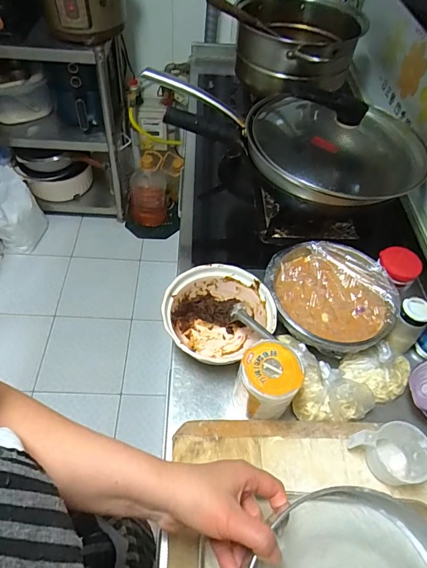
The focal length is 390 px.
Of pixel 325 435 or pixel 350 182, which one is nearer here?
pixel 325 435

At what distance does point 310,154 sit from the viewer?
68.6 centimetres

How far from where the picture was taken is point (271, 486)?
38.5 centimetres

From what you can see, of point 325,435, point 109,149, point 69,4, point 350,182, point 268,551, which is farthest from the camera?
point 109,149

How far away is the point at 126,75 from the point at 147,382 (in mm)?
1200

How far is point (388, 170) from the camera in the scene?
83.5 centimetres

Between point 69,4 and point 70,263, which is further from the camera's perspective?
point 70,263

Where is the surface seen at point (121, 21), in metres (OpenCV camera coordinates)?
(-0.307, -0.875, 1.269)

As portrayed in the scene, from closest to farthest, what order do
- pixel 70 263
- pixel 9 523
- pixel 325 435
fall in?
pixel 9 523 < pixel 325 435 < pixel 70 263

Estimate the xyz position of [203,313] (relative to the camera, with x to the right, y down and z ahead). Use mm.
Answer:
(-19, 52, 697)

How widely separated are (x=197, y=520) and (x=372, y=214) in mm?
715

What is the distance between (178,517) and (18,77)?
1.564m

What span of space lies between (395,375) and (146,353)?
1.018 metres

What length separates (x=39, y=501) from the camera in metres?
0.227

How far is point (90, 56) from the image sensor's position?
131.2cm

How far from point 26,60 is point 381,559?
1592 mm

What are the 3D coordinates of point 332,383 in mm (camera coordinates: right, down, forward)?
(175, 147, 595)

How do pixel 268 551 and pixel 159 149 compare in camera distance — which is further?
pixel 159 149

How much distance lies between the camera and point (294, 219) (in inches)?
31.82

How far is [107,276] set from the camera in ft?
5.685

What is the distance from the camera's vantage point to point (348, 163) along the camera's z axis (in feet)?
2.756

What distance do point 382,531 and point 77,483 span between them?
0.381 m

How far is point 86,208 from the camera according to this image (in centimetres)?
185.8
